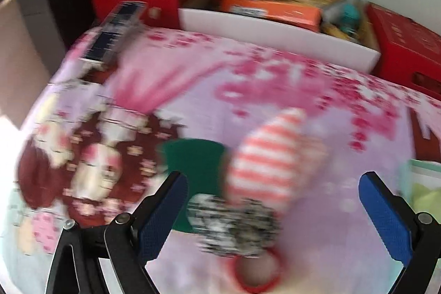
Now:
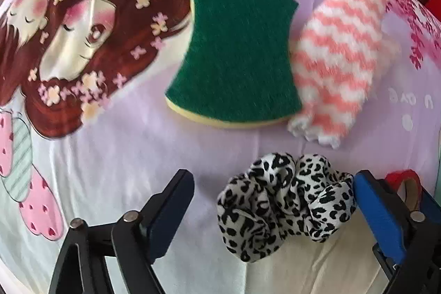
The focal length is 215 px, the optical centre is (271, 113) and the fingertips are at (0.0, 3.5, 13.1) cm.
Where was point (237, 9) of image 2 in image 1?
[187, 162]
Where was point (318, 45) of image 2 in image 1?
[243, 177]
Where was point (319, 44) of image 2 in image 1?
[243, 176]
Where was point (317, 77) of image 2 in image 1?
[244, 199]
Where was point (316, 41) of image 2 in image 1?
[241, 175]
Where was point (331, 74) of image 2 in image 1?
[255, 196]
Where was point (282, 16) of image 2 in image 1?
[214, 162]
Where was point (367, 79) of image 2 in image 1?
[284, 193]
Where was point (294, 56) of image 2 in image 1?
[228, 187]
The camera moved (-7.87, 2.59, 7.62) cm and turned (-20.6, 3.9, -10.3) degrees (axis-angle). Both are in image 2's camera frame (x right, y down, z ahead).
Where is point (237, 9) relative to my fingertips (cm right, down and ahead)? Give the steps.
Same point in image 1: (187, 162)
Lens distortion: too large to triangulate
Depth by eye ≈ 12.2 cm
Right of the camera ≈ -2.2 cm
Down from the camera ≈ -6.5 cm
Offset = (right, down, depth) - fingertips = (-2.2, -6.5, 12.2) - (0.0, 3.5, 13.1) = (-2.2, -10.0, -0.9) cm
Between the fingers? no
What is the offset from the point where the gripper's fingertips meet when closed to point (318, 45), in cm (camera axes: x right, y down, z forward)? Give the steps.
Same point in image 1: (243, 177)
Lens distortion: small
Without the rotation = (243, 177) rotated by (20.6, -3.9, 10.3) degrees = (225, 91)
Shift in x = 225 - 318 = -93 px
Pixels from centre = 225 - 271 = -46 px
Depth = (focal length · move right - pixels from centre · move ahead) / shift = (215 · (-7.87) - (-46) · 7.62) / (-93) = (-1692.05 - (-350.52)) / (-93) = -1341.53 / (-93) = 14.4 cm
Right of the camera ≈ 3.3 cm
Down from the camera ≈ -4.8 cm
Offset = (right, down, depth) - fingertips = (3.3, -4.8, 14.4) - (0.0, 3.5, 13.1) = (3.3, -8.3, 1.3) cm
Between the fingers? no
